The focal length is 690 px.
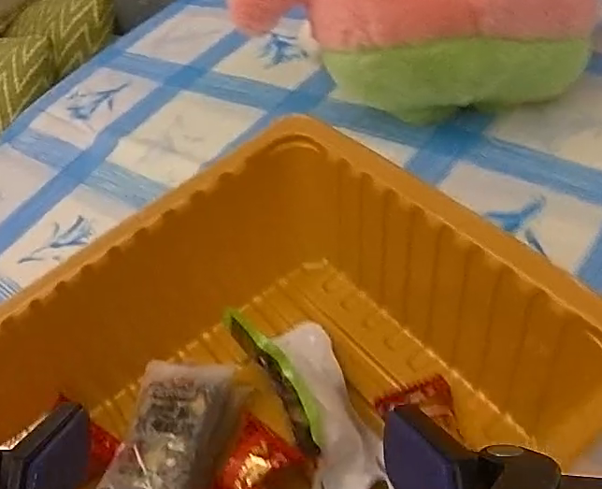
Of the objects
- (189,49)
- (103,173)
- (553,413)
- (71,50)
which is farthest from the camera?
(71,50)

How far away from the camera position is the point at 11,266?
1.403ft

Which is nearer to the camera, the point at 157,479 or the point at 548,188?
the point at 157,479

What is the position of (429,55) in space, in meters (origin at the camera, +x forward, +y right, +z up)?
(0.343, 0.066, 0.096)

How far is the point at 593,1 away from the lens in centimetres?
34.6

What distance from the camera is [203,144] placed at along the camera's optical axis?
1.499 feet

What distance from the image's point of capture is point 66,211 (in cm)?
45.2

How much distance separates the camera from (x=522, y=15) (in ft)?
1.064

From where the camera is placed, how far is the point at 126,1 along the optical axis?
3.893 feet

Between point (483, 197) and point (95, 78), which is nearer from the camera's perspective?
point (483, 197)

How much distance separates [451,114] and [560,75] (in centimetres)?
7.3

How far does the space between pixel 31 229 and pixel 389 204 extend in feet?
0.889

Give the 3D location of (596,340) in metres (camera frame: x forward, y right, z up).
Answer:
(0.214, 0.098, -0.031)

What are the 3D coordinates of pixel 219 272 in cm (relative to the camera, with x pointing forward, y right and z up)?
(33.7, -3.9, -1.4)

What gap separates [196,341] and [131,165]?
0.175 metres

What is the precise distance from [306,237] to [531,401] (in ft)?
0.475

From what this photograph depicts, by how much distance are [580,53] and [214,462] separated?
0.942ft

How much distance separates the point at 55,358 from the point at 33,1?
1012 millimetres

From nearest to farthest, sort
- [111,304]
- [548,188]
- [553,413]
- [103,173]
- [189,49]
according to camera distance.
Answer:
[553,413]
[111,304]
[548,188]
[103,173]
[189,49]

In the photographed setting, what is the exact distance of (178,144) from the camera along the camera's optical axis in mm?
467

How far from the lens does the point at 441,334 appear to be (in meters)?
0.290

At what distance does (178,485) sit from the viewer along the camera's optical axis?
259 millimetres
